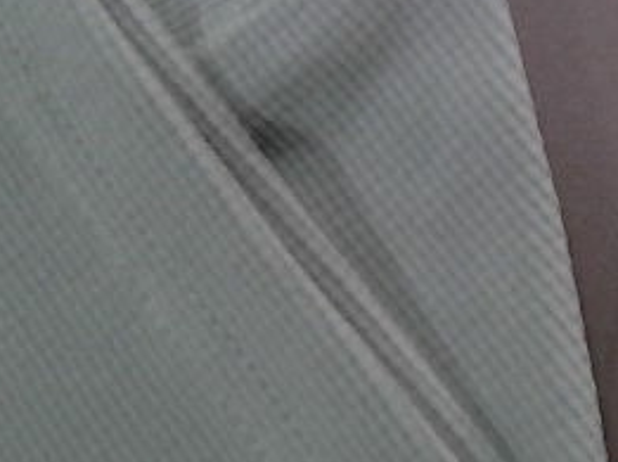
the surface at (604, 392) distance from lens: 15.0 cm
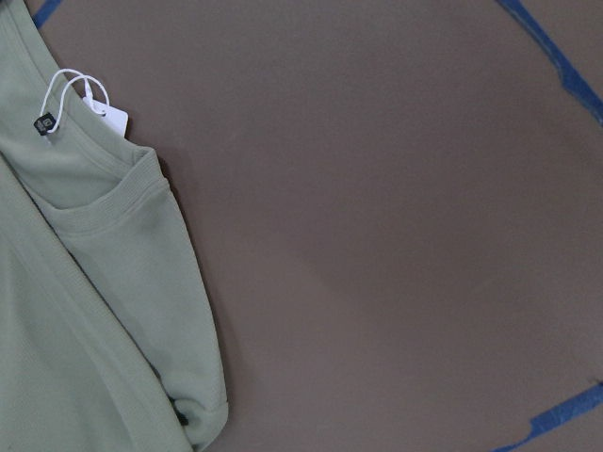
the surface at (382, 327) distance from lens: 25.7 cm
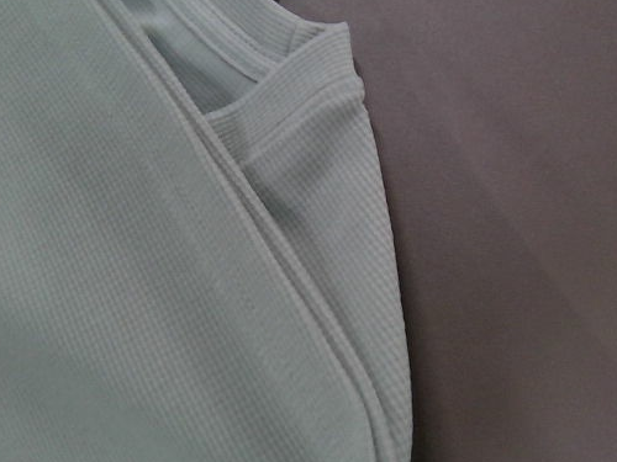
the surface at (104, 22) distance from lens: 20.4 cm
